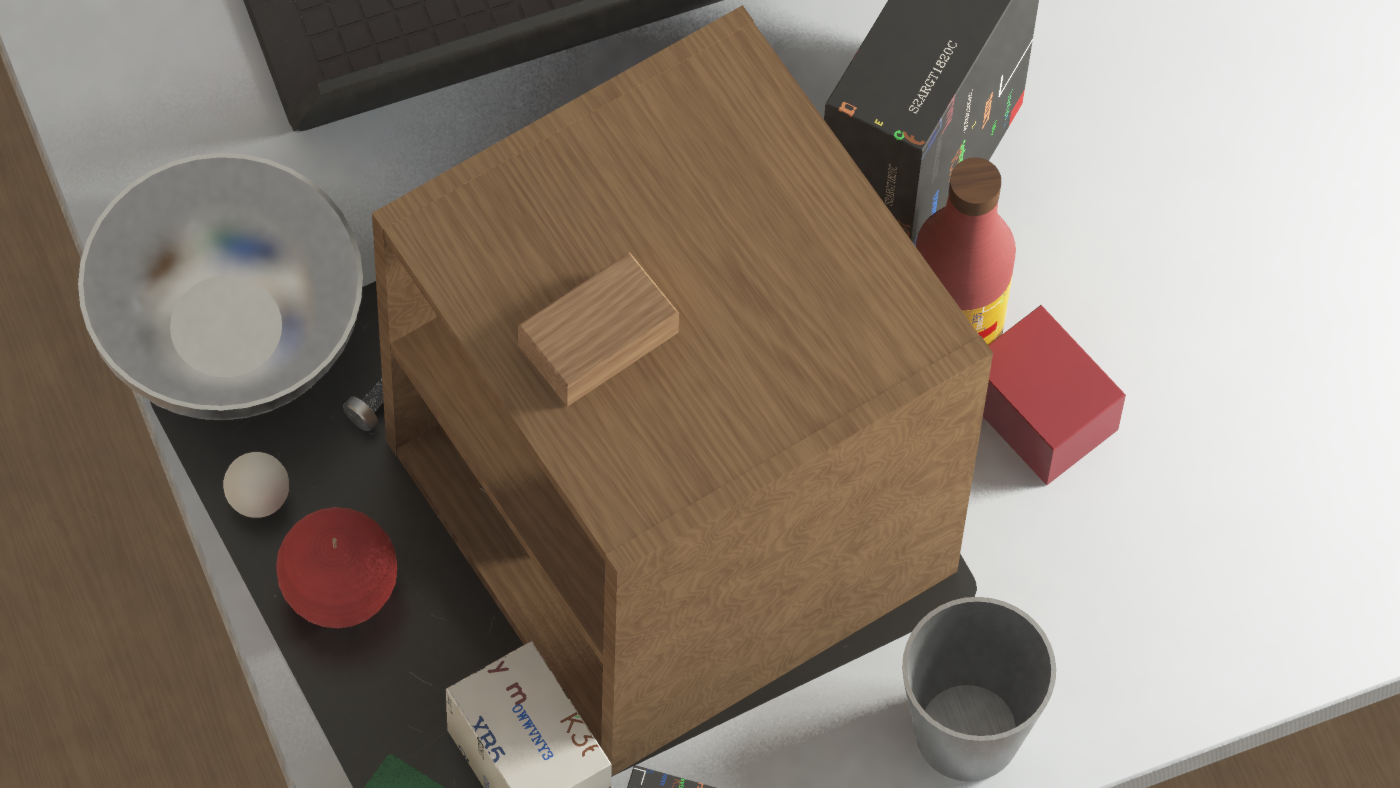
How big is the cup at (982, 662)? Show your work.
Real span ≈ 10.9 cm
Edge pixels: (923, 756), (1018, 608)
Span in pixels = √((1018 - 923)² + (756 - 608)²) = 176 px
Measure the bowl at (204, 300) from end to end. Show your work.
Real span ≈ 16.8 cm
Edge pixels: (124, 381), (318, 187)
Span in pixels = √((318 - 124)² + (381 - 187)²) = 274 px
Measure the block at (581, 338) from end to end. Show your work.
Real span ≈ 8.1 cm
Edge pixels: (538, 368), (658, 288)
Span in pixels = √((658 - 538)² + (368 - 288)²) = 144 px
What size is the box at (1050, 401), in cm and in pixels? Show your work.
Real span ≈ 9.1 cm
Edge pixels: (994, 341), (1094, 448)
Span in pixels = √((1094 - 994)² + (448 - 341)²) = 146 px
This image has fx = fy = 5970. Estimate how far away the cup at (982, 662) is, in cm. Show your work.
Distance from the camera = focal length · real span / span in pixels = 5970 · 10.9 / 176 = 369.7 cm
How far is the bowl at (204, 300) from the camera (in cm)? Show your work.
Distance from the camera = focal length · real span / span in pixels = 5970 · 16.8 / 274 = 366.0 cm
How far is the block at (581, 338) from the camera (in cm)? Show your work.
Distance from the camera = focal length · real span / span in pixels = 5970 · 8.1 / 144 = 335.8 cm
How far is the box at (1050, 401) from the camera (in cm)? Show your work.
Distance from the camera = focal length · real span / span in pixels = 5970 · 9.1 / 146 = 372.1 cm
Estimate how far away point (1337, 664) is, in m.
3.61
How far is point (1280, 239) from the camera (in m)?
3.73
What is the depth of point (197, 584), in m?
4.37
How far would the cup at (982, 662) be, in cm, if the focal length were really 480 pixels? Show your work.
Distance from the camera = focal length · real span / span in pixels = 480 · 10.9 / 176 = 29.7 cm
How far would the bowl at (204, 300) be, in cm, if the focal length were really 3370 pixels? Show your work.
Distance from the camera = focal length · real span / span in pixels = 3370 · 16.8 / 274 = 206.6 cm
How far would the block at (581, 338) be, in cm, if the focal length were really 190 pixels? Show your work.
Distance from the camera = focal length · real span / span in pixels = 190 · 8.1 / 144 = 10.7 cm
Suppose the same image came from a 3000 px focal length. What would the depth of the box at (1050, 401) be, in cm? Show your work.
Distance from the camera = focal length · real span / span in pixels = 3000 · 9.1 / 146 = 187.0 cm
